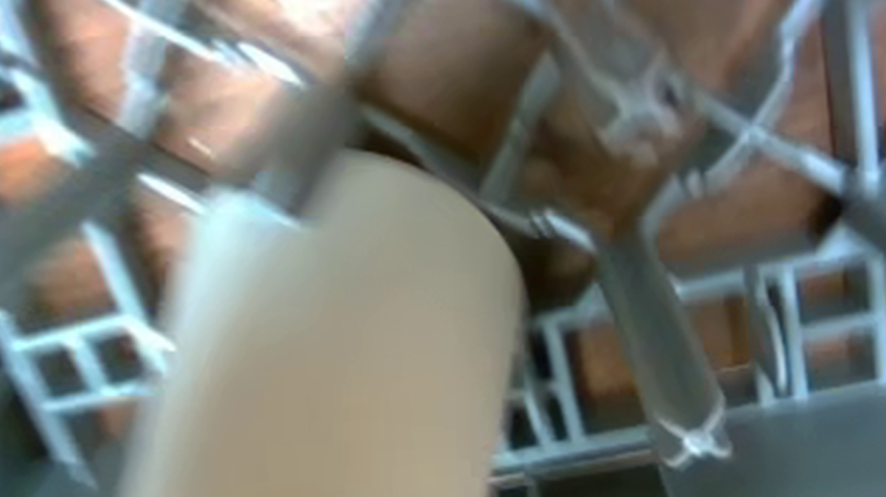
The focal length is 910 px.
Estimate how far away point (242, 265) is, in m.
0.161
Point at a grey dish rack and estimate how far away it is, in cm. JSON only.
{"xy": [794, 464], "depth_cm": 20.3}
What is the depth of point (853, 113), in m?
0.189
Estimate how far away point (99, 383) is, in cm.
23.9
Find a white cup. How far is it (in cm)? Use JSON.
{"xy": [323, 419], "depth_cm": 14.3}
